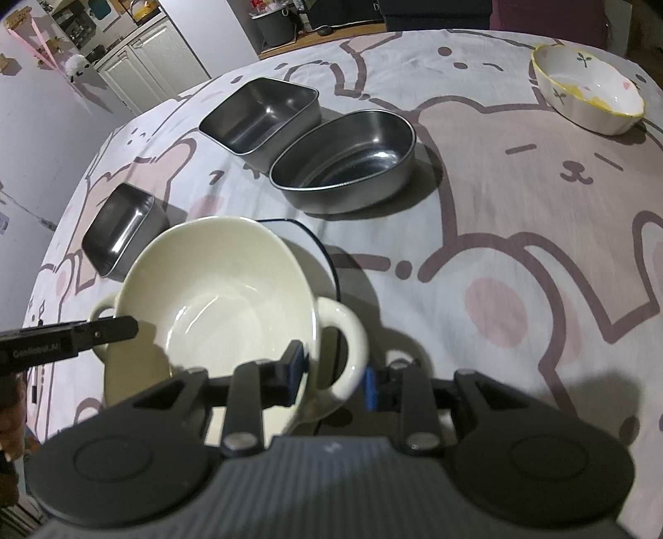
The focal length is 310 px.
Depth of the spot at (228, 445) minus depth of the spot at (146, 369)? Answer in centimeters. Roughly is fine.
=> -14
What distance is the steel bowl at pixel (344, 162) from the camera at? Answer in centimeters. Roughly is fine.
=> 26
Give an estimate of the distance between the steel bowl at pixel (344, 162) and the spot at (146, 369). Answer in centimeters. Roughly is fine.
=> 24
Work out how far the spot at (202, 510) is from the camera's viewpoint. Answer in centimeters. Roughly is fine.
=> 4
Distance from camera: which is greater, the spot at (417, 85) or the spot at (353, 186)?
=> spot at (417, 85)
